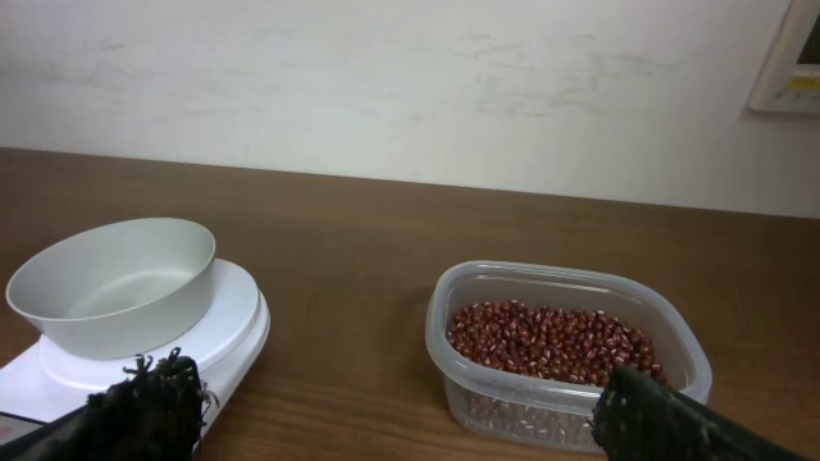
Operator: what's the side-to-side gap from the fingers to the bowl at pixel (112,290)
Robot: 23.0 cm to the left
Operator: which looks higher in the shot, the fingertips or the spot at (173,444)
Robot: the fingertips
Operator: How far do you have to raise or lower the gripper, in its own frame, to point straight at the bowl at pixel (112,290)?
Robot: 10.4 cm down
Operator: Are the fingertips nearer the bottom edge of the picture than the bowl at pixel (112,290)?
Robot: yes
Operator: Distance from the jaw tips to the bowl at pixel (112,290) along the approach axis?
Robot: 19.8 cm
